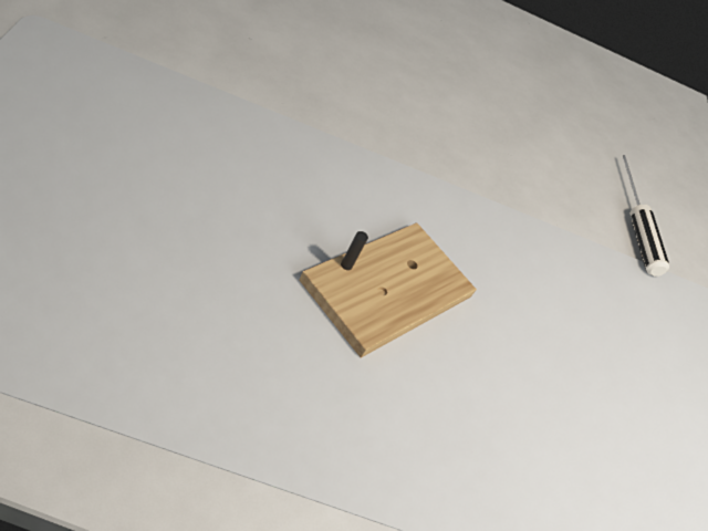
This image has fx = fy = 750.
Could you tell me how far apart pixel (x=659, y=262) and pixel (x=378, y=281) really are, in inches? approx. 11 inches
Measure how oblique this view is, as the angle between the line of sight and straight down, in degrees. approx. 44 degrees
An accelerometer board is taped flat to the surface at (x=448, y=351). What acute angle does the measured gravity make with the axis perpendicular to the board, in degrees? approx. 0 degrees
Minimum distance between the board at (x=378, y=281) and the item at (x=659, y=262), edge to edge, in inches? approx. 8 inches
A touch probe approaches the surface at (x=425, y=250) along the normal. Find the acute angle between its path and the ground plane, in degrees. approx. 90 degrees
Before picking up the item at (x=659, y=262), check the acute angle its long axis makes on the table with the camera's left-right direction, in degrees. approx. 88 degrees
